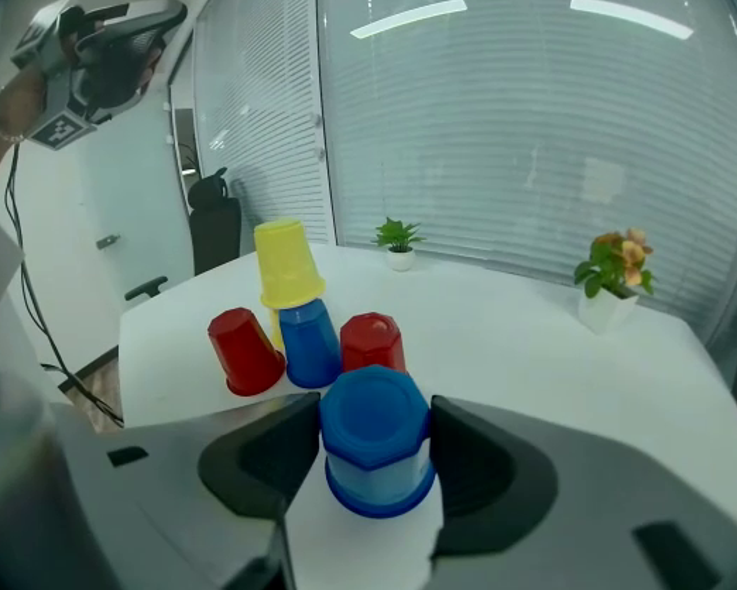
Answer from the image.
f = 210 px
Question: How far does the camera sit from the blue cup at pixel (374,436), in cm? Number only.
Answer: 7

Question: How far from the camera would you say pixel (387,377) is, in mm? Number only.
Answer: 87

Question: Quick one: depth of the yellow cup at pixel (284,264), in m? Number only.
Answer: 0.19

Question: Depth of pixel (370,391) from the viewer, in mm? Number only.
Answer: 84

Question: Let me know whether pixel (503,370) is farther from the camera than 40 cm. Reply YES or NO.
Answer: NO

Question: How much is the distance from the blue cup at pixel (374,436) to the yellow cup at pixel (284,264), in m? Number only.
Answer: 0.16

